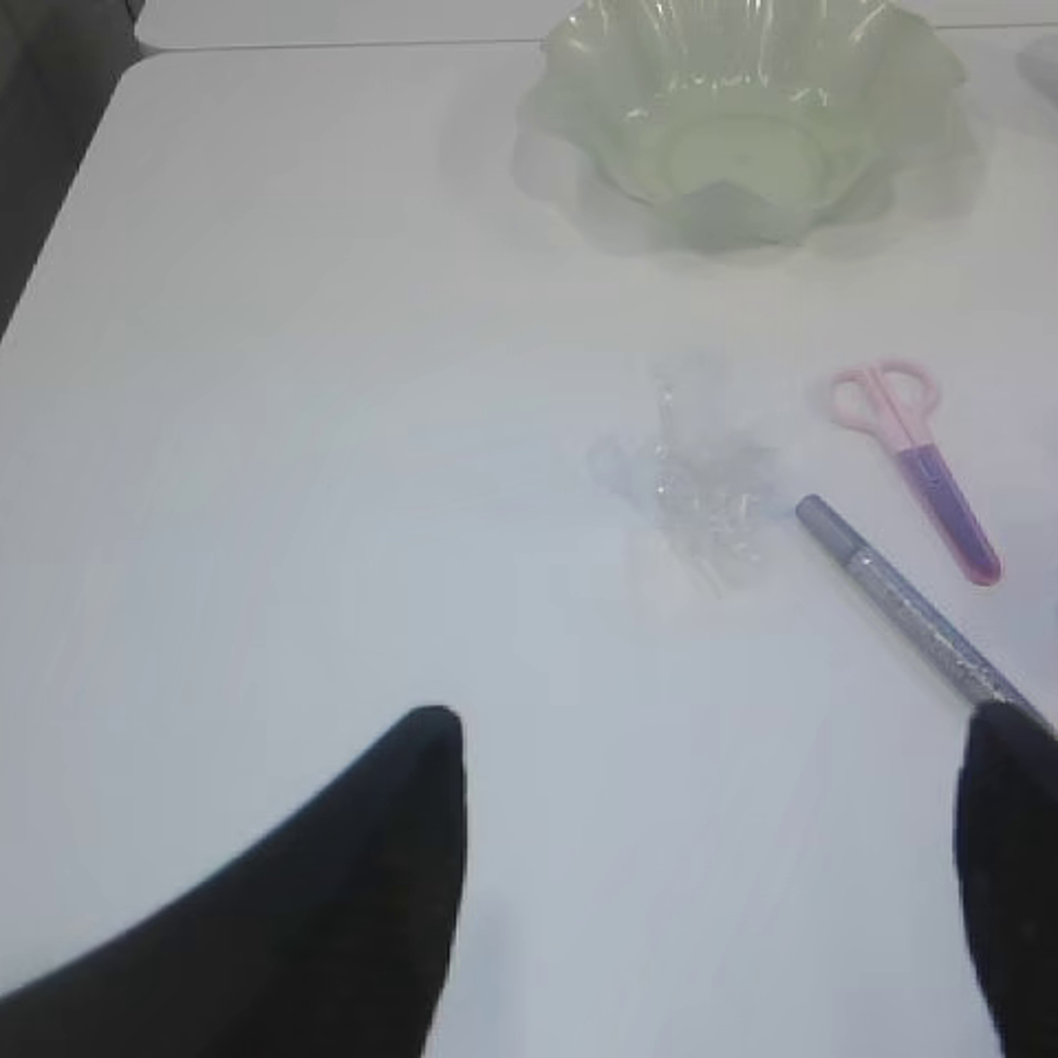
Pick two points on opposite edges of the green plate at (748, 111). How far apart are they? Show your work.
True size ≈ 20.8 cm
Opposite edges: (547, 123), (953, 123)
Size in the image = 953 − 547 = 406 px
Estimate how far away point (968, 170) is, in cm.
59.5
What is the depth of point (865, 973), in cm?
33.4
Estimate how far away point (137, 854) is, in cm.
35.8
